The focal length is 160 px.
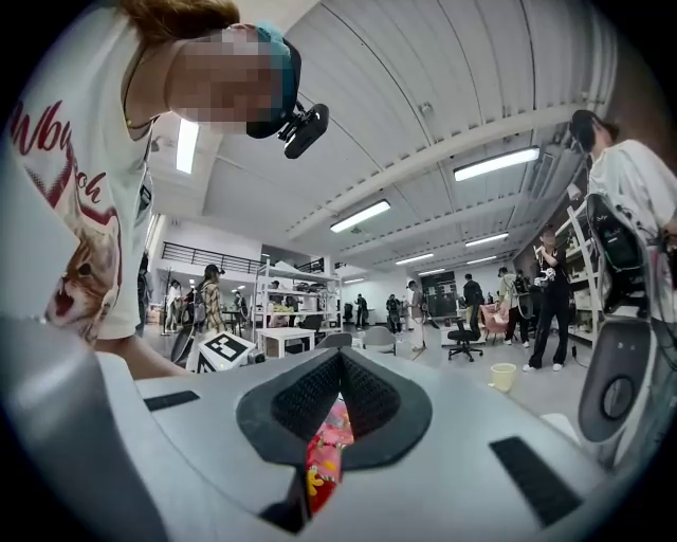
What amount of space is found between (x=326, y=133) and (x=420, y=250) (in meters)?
4.832

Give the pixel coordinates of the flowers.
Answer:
(329,450)

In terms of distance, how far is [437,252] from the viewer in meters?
4.993

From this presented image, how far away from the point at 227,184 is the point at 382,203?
2493 millimetres

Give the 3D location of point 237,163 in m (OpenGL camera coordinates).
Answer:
(-1.435, 1.461, -1.740)

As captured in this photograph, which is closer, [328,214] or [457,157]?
[457,157]

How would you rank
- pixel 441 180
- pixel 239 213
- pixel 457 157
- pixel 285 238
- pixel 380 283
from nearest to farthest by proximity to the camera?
1. pixel 457 157
2. pixel 441 180
3. pixel 239 213
4. pixel 285 238
5. pixel 380 283

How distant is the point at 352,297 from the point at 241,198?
13.713ft

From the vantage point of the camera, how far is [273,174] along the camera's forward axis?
6.774 ft

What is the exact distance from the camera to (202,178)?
163.1 centimetres

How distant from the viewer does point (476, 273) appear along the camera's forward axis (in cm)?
456.6

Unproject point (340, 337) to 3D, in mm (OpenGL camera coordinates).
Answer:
(-15, -700, -1581)

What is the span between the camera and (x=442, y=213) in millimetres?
3121

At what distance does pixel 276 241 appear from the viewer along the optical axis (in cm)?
397.7

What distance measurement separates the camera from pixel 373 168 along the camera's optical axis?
207.0 centimetres

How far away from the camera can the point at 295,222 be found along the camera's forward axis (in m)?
3.451

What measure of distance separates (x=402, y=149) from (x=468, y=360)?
3.407 metres
